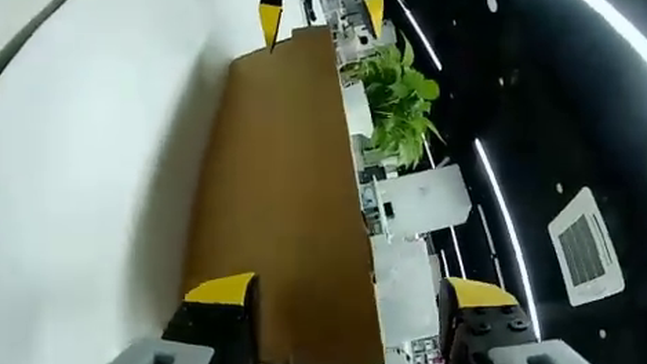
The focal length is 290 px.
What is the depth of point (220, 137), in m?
0.217
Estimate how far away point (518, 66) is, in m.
2.717
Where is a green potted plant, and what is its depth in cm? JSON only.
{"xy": [402, 95], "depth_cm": 76.6}
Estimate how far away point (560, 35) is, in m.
1.880
